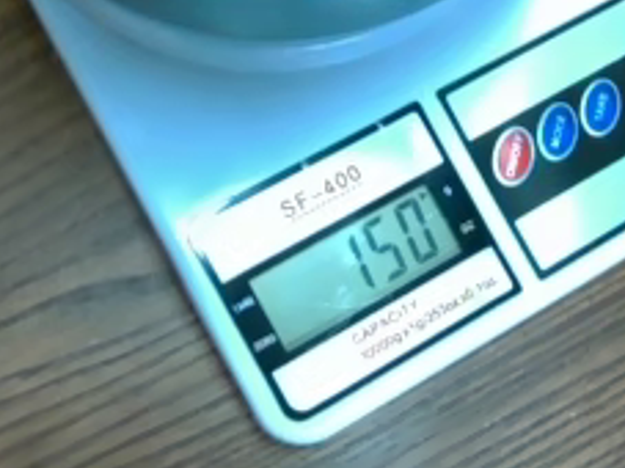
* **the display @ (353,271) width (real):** 2.1 cm
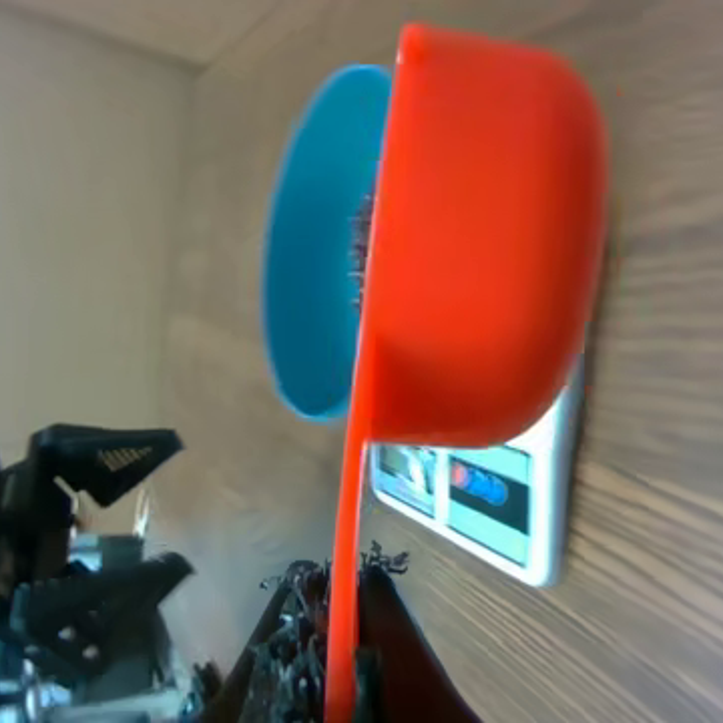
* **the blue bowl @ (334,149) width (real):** 5.0 cm
